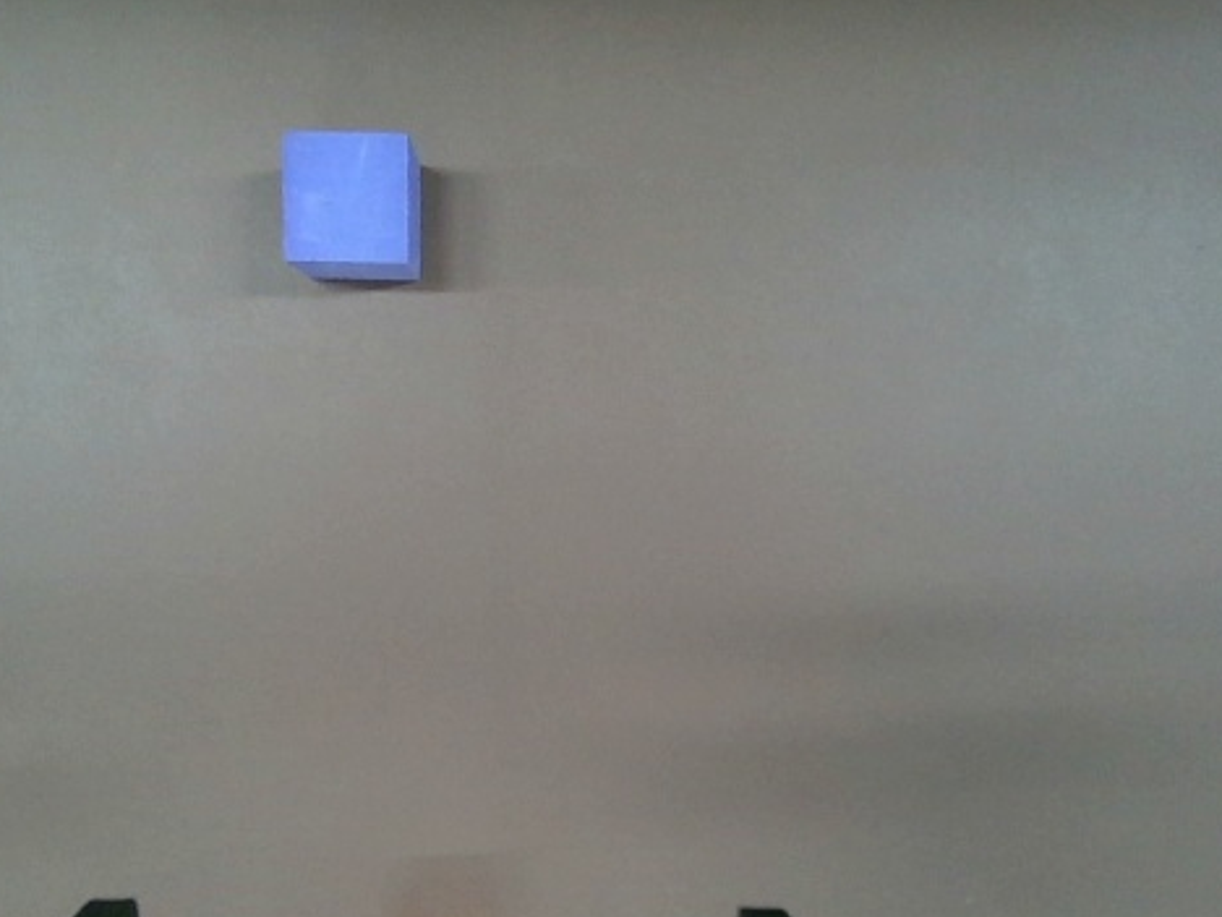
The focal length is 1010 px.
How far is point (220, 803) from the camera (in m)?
0.58
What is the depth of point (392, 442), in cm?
55.1
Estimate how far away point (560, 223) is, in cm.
53.6
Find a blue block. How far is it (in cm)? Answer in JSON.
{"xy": [345, 181], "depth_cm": 47.3}
